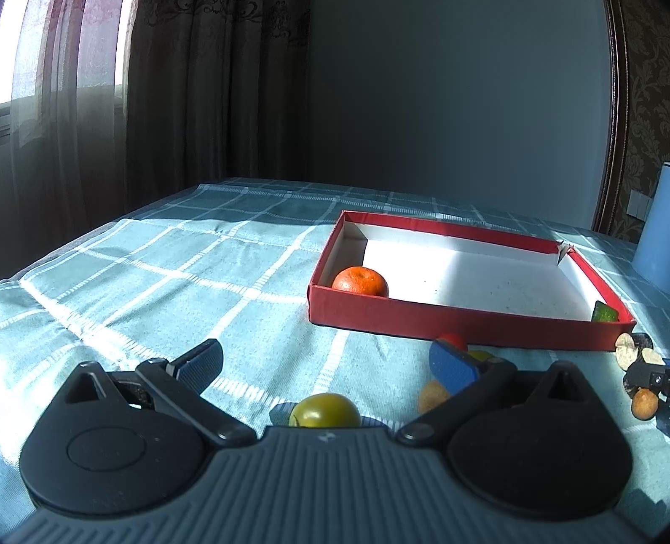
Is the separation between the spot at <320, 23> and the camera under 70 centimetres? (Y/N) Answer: N
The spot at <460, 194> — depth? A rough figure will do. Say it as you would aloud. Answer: One hundred fourteen centimetres
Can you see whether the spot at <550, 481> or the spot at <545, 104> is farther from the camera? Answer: The spot at <545, 104>
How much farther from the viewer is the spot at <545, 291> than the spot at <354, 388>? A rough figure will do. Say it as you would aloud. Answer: Twelve centimetres
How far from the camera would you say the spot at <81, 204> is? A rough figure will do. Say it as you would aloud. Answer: Fifty-nine centimetres
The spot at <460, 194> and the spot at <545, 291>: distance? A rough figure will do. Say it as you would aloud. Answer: Ninety-three centimetres
